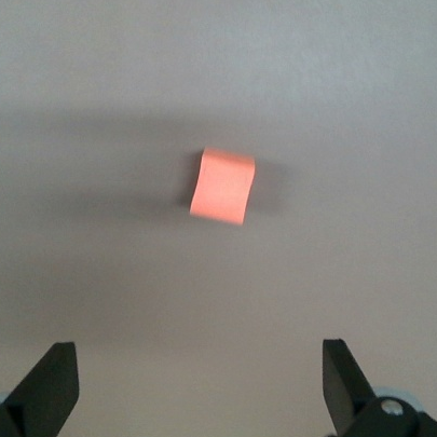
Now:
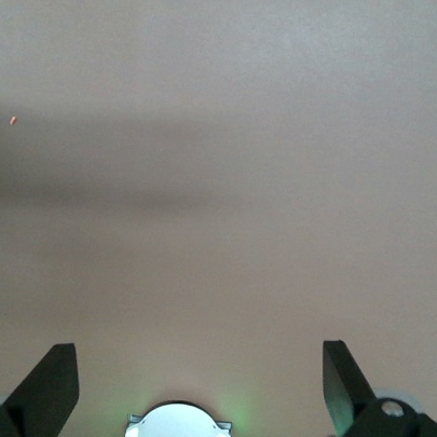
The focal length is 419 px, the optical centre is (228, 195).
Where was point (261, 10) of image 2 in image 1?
[262, 63]
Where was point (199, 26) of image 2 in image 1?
[189, 83]
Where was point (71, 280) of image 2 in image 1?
hidden
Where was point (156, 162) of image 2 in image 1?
[142, 237]
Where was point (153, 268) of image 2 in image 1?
[141, 355]
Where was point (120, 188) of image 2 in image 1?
[101, 266]
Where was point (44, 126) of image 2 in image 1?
[12, 198]
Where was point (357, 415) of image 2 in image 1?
on the gripper
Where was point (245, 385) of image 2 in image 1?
out of view
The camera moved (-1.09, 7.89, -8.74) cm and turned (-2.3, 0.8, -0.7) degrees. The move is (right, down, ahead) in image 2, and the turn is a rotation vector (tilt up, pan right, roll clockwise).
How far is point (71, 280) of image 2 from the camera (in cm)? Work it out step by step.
Match in image 1: hidden, so can't triangulate
Depth by eye ≈ 66.9 cm
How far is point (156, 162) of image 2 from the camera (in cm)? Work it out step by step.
Match in image 1: (142, 237)
Lens distortion: small
Corrected for the turn = (142, 237) rotated by (2.3, -0.8, 0.7) degrees = (136, 219)
Disparity in y = 219 - 162 = 57 px
Pixels from centre = 219 - 195 = 24 px
Depth = (focal length · move down - pixels from centre · move ahead) / disparity = (419 · 7.89 - 24 · (-8.74)) / 57 = (3305.91 - (-209.76)) / 57 = 3515.67 / 57 = 61.7 cm
